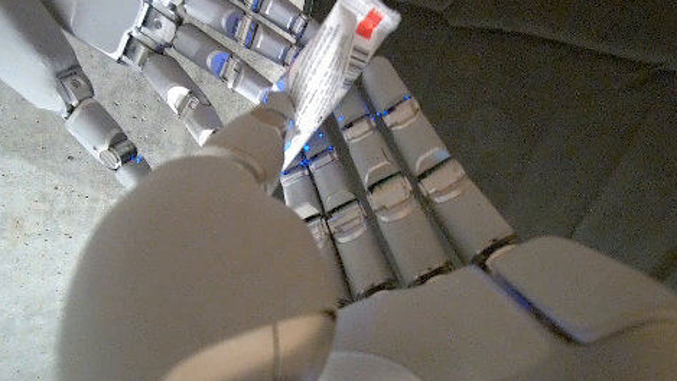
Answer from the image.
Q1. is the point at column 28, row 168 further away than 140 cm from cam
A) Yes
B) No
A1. B

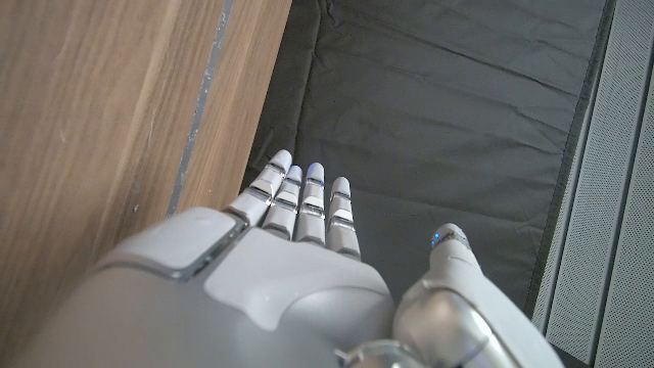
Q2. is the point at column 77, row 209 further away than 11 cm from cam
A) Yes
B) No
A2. A

